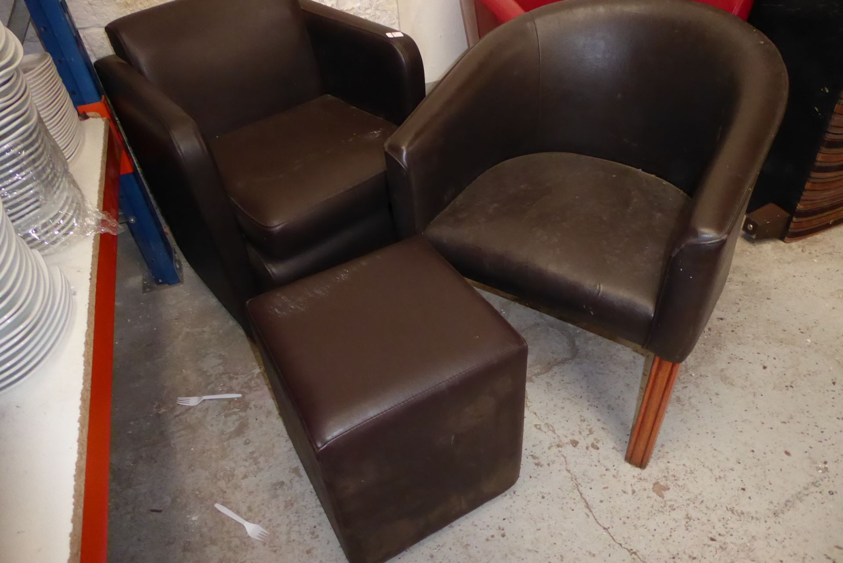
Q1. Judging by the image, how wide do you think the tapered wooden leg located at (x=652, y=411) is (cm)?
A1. roughly 5.1 cm

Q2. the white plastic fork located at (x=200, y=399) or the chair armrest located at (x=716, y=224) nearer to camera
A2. the chair armrest

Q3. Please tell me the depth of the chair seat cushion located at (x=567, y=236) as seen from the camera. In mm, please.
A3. roughly 1636 mm

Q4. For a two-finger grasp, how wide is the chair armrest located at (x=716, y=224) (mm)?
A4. roughly 91 mm

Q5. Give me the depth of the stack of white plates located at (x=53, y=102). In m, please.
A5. roughly 1.721 m

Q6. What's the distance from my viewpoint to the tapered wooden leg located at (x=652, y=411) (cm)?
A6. roughly 163.6 cm

